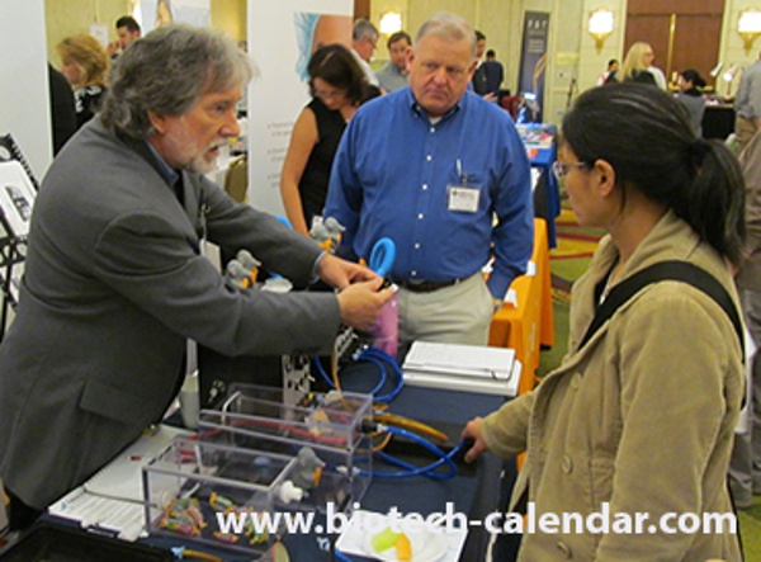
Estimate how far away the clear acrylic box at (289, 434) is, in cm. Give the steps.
Edge pixels: (200, 419), (372, 419)
Actual size ≈ 30.1 cm
Size in pixels = 372 - 200 = 172 px
Focal length ≈ 750 px
Depth = focal length * actual size / size in pixels = 750 * 30.1 / 172 = 131.2 cm
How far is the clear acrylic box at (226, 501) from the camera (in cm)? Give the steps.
Edge pixels: (142, 472), (279, 499)
Actual size ≈ 21.9 cm
Size in pixels = sqrt((279 - 142)^2 + (499 - 472)^2) = 140 px
Depth = focal length * actual size / size in pixels = 750 * 21.9 / 140 = 117.3 cm
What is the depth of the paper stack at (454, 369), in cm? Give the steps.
Edge pixels: (403, 361), (521, 375)
Actual size ≈ 27.9 cm
Size in pixels = sqrt((521 - 403)^2 + (375 - 361)^2) = 119 px
Depth = focal length * actual size / size in pixels = 750 * 27.9 / 119 = 175.8 cm
